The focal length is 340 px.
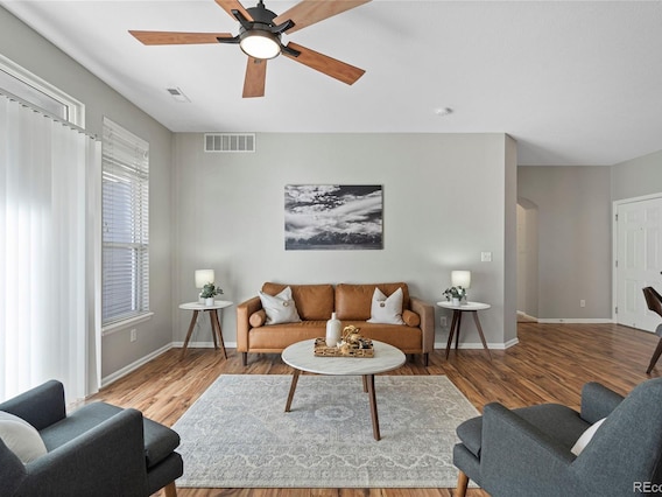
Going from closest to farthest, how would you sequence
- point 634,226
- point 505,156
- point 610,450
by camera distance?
1. point 610,450
2. point 505,156
3. point 634,226

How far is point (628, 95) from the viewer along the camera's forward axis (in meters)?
3.23

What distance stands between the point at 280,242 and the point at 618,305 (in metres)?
5.90

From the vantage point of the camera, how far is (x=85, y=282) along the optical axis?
280 cm

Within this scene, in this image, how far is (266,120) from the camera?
4.01m

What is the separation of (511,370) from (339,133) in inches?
135

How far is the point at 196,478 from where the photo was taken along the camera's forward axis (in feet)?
6.11

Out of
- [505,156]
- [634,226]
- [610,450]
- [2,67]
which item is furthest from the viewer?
[634,226]

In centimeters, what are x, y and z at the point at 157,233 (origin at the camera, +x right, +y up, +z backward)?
(-210, 18, -410)

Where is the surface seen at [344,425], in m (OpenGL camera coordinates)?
(0.10, -1.25, -2.39)

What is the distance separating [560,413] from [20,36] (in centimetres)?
404

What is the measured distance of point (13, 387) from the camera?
2192mm

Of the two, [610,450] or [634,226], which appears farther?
[634,226]

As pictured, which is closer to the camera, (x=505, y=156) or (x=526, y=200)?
(x=505, y=156)

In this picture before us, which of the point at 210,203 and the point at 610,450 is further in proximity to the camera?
the point at 210,203

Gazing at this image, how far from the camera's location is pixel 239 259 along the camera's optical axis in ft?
14.5

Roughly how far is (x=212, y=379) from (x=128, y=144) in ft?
8.48

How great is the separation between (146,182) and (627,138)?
20.3ft

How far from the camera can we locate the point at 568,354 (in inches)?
161

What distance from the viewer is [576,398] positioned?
2.83m

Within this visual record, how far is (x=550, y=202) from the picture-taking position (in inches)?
234

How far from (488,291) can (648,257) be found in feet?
10.1

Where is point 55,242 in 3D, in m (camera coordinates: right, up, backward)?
(-2.04, 0.05, -2.52)
